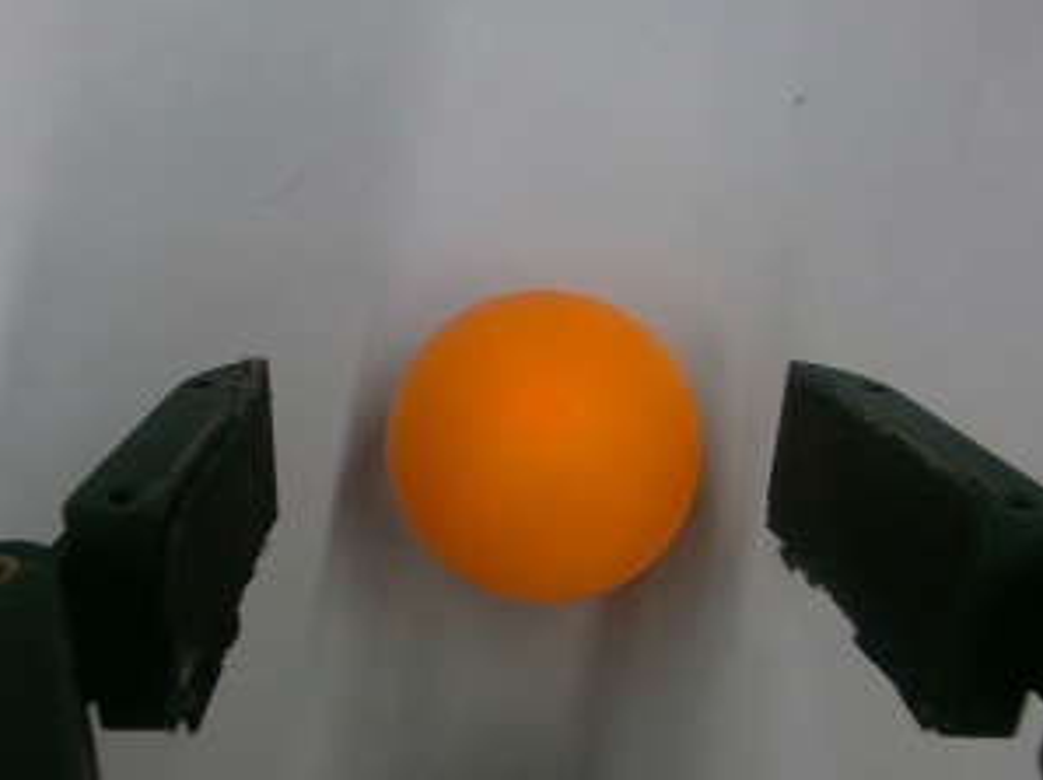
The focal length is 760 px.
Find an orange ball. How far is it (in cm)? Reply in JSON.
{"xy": [544, 428], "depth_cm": 8.7}
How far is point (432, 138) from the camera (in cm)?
13.6
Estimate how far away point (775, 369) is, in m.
0.12
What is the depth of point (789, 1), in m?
0.13
